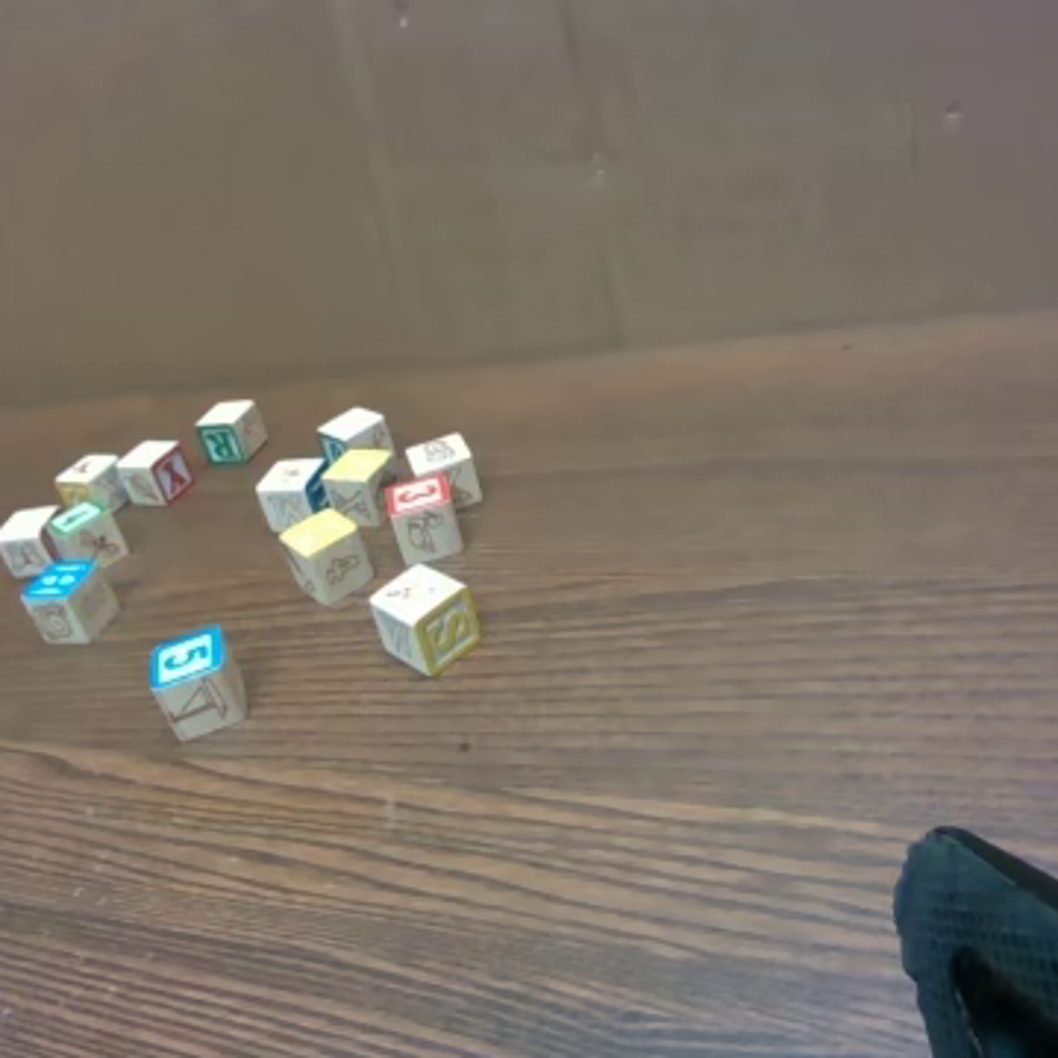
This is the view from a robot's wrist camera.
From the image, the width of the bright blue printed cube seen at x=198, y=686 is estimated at 3.4 cm.
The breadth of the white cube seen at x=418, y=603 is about 4.3 cm.
